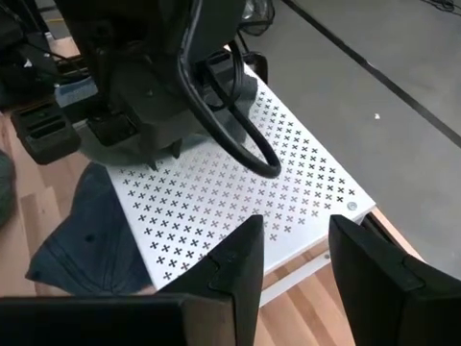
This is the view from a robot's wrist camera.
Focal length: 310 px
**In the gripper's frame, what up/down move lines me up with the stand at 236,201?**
Down 8 centimetres

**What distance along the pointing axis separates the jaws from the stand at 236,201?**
18 centimetres

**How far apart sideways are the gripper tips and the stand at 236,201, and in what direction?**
Left 4 centimetres

